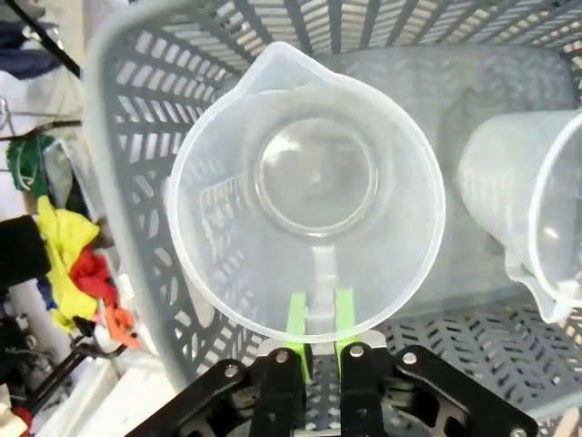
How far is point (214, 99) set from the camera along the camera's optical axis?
8.47 inches

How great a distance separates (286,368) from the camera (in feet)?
0.33

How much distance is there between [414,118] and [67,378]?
182.8 centimetres

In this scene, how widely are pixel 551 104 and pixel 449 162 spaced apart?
0.342 feet

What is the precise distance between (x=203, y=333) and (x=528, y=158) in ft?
0.60

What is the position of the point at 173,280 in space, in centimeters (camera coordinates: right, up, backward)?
(-5.8, -2.8, -15.2)

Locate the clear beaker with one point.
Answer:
[309,182]

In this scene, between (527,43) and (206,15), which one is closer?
(206,15)

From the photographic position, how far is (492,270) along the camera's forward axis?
0.753 feet

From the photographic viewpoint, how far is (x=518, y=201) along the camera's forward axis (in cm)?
11.9

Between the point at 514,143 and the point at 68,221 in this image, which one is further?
the point at 68,221

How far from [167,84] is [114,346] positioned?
143.9cm

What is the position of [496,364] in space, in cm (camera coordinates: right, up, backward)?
(13.1, -9.1, -17.1)

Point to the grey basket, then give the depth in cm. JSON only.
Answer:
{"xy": [146, 191], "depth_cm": 13.9}

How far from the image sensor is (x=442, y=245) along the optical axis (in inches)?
9.05

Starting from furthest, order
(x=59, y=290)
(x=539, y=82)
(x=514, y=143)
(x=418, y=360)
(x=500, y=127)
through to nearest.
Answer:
(x=59, y=290)
(x=539, y=82)
(x=500, y=127)
(x=514, y=143)
(x=418, y=360)

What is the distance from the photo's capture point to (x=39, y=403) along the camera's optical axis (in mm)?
1038

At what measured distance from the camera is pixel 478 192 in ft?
0.56

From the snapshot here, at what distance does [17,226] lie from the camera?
90.4 centimetres
